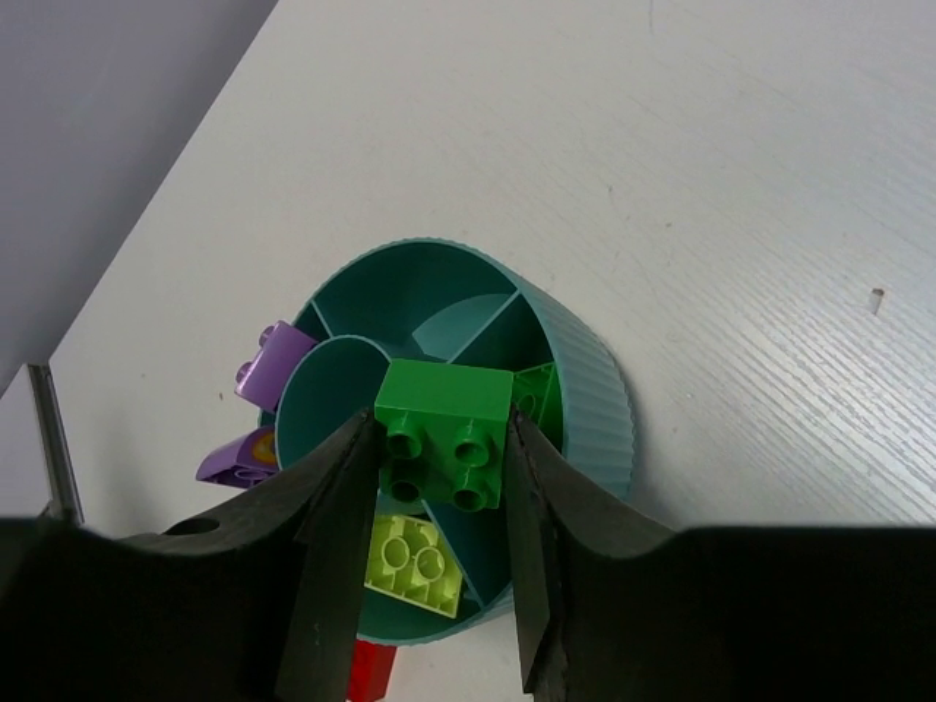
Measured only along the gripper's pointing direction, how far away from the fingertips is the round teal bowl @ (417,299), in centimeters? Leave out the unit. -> 12
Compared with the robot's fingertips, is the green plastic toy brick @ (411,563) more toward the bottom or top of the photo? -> bottom
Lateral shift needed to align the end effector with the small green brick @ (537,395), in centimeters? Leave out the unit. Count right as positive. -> 3
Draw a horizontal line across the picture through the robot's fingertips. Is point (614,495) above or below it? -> below
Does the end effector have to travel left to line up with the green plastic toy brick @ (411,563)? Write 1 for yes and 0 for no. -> 1
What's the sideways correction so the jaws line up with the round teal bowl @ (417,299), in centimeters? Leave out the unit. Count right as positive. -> -2
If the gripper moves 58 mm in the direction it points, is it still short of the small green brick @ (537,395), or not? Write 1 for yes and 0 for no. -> 0
